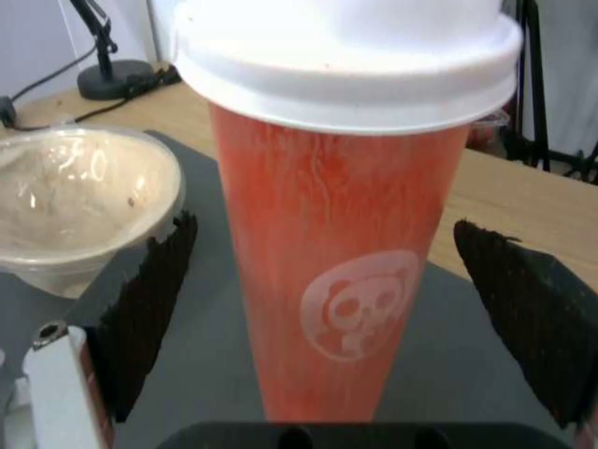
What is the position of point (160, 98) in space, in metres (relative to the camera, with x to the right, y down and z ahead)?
(-0.272, -0.184, 0.583)

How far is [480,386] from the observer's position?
0.203 metres

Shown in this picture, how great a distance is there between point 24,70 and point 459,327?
1.179 m

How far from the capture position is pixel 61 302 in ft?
0.848

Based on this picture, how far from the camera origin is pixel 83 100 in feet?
1.915

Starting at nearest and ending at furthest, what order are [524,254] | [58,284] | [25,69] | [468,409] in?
[524,254] → [468,409] → [58,284] → [25,69]

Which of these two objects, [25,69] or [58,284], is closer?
[58,284]

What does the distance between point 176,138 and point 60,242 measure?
22.3cm

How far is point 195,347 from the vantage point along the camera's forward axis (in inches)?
8.99

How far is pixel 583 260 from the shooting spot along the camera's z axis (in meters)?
0.277

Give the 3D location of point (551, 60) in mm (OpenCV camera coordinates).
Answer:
(1626, -806, 1962)

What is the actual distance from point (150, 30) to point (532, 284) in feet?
2.925

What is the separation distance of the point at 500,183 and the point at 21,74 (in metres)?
1.186

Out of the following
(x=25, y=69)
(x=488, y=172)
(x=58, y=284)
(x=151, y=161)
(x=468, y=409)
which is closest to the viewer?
(x=468, y=409)

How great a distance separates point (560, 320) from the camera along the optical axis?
0.077 m

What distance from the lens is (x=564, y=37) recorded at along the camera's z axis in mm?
1891

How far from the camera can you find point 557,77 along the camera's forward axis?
6.467ft

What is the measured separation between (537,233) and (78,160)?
0.469 m

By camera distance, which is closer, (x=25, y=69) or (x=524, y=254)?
(x=524, y=254)

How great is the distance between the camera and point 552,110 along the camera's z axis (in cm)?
203.4

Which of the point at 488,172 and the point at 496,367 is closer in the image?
the point at 496,367

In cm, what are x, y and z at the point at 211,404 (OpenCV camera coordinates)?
(-6.0, 8.9, 20.0)

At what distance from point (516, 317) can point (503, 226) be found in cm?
26.5
